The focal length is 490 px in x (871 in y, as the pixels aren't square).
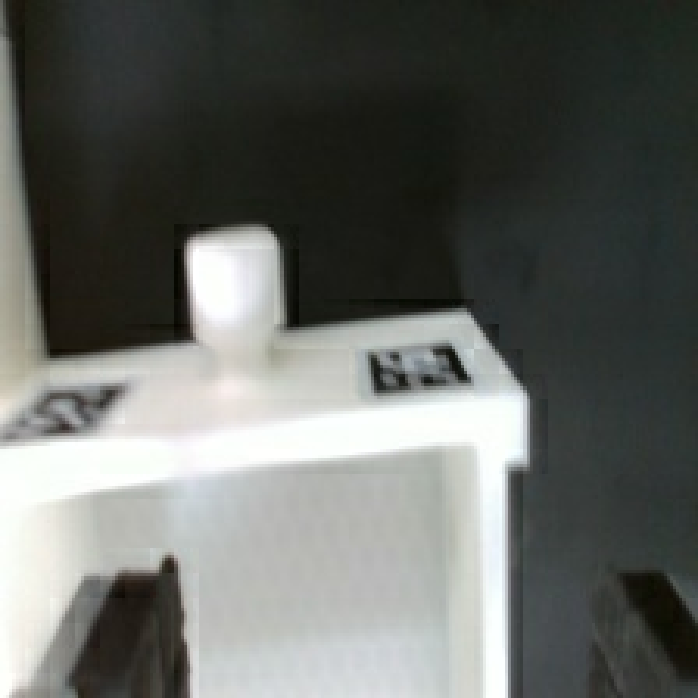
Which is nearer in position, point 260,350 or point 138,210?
point 260,350

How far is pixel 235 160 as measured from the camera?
12.7 centimetres

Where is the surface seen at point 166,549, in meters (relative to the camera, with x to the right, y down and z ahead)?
(-0.054, 0.033, 0.142)

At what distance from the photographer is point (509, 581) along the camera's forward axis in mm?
150

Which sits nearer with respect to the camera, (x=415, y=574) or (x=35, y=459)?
(x=35, y=459)

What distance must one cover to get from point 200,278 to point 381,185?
50 millimetres

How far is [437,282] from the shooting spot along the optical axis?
0.133m

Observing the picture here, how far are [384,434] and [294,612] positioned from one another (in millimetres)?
69

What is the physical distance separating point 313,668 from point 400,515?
39 millimetres

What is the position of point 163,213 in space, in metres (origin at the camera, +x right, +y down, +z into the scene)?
(-0.050, -0.019, 0.129)

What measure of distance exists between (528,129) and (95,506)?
0.431 feet

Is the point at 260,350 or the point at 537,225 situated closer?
the point at 260,350

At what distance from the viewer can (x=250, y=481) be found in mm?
139

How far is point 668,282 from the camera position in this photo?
0.442 feet

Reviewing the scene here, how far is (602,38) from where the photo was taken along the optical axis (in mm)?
124

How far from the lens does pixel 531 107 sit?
0.126 metres

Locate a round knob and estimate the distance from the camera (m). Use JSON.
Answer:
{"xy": [235, 288], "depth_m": 0.101}

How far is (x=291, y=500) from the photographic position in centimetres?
14.1
